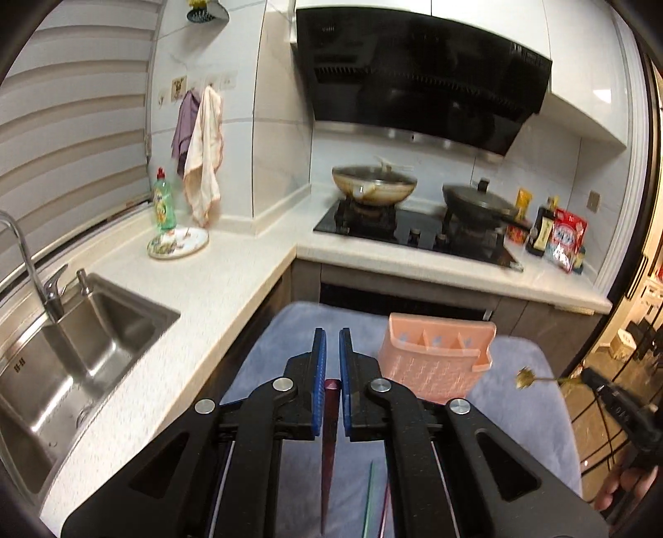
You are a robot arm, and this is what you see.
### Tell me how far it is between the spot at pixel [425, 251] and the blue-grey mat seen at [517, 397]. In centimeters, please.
52.3

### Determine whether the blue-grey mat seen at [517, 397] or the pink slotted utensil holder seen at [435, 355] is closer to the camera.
pink slotted utensil holder

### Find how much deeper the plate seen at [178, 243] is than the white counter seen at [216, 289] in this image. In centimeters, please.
15.0

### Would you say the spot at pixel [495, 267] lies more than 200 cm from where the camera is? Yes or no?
No

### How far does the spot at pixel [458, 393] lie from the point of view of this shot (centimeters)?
37.2

